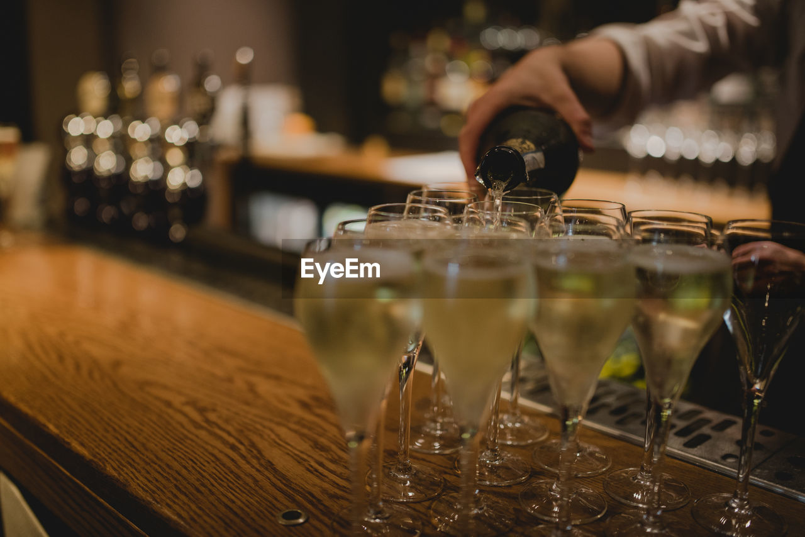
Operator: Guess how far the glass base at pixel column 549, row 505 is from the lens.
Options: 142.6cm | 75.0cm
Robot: 75.0cm
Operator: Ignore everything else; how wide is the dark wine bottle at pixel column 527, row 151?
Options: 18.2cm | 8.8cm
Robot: 8.8cm
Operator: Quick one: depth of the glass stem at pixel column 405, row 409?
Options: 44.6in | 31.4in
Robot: 31.4in
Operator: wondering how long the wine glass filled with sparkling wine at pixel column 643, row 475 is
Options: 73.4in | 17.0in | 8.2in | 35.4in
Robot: 8.2in
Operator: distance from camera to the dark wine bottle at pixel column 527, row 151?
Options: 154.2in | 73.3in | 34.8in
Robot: 34.8in
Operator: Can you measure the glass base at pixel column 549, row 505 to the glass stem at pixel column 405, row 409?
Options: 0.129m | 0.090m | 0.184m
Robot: 0.129m
